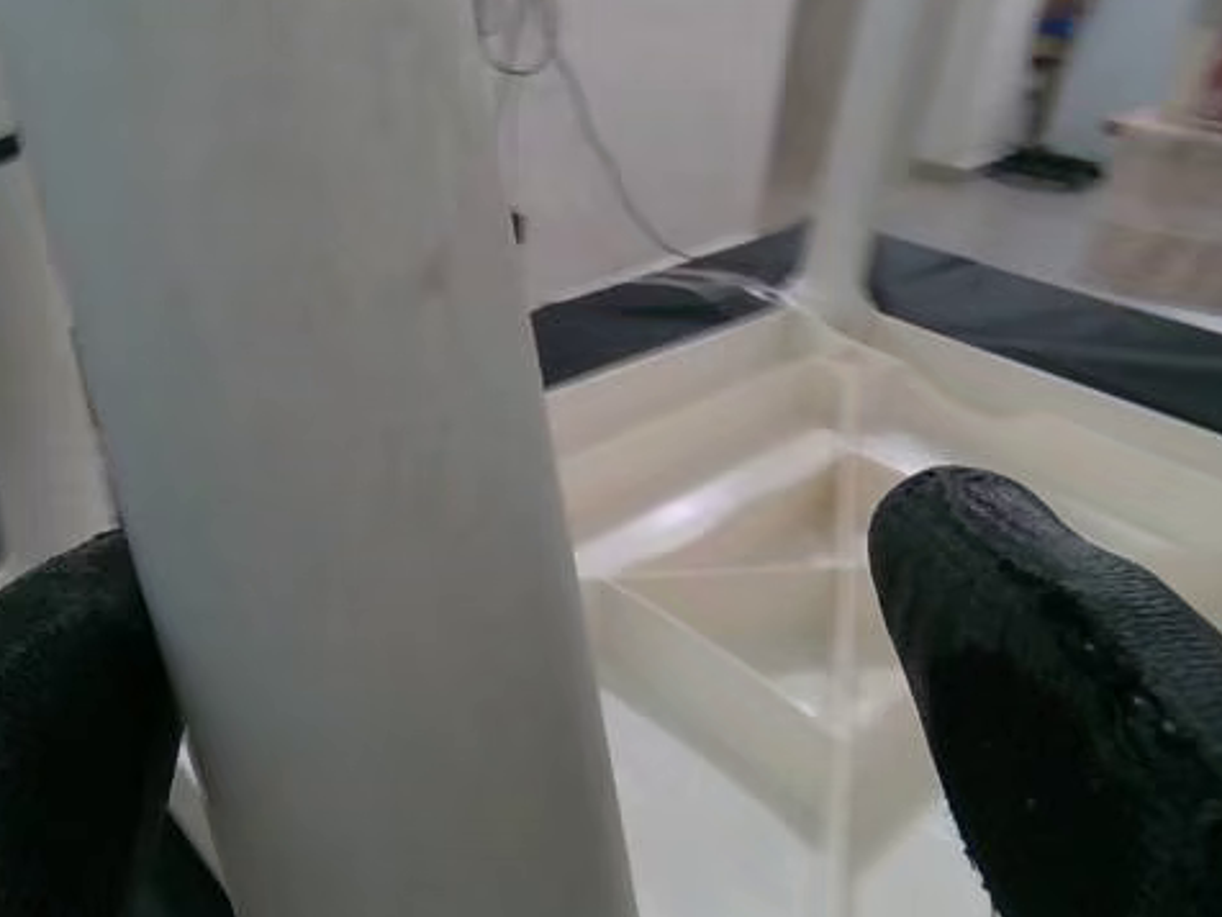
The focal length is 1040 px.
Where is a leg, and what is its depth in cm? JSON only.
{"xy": [329, 404], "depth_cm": 7.3}
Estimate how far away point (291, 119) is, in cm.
6.9
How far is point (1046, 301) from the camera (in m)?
0.764
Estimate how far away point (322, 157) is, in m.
0.070
